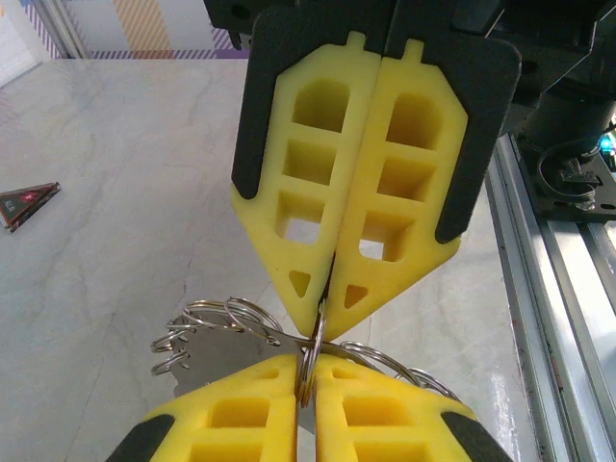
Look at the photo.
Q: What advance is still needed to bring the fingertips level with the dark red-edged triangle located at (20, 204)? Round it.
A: 11 in
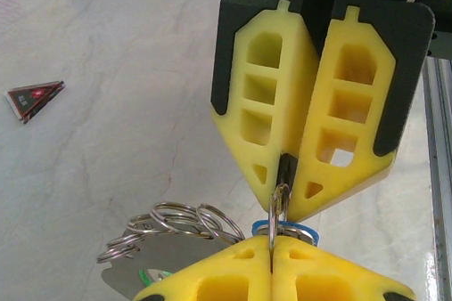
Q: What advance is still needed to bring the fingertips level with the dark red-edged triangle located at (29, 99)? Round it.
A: 12 in
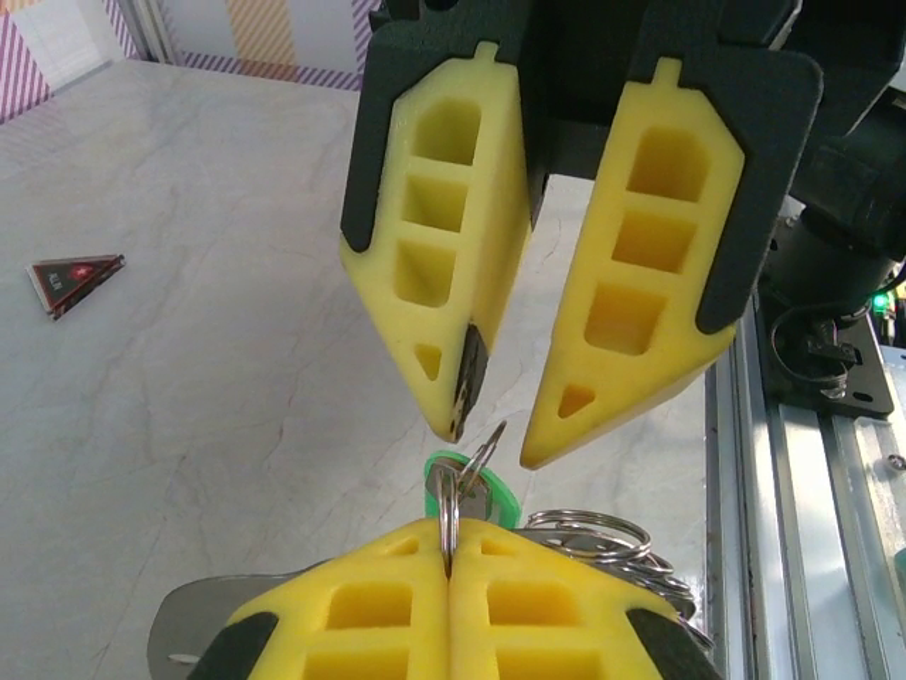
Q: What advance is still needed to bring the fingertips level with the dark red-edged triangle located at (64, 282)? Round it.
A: 12 in
